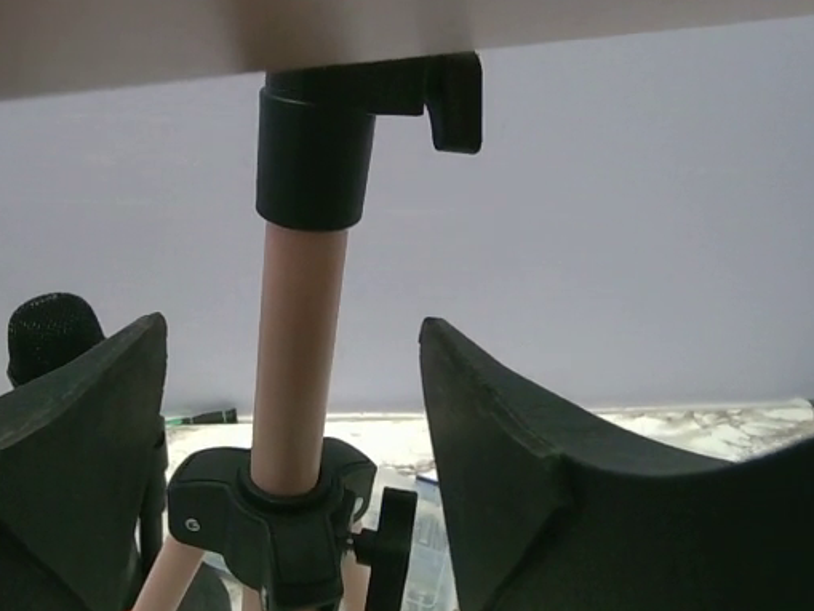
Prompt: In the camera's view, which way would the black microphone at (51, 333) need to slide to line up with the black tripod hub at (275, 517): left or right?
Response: right

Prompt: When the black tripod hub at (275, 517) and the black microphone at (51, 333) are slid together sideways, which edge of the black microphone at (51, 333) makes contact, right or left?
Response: right

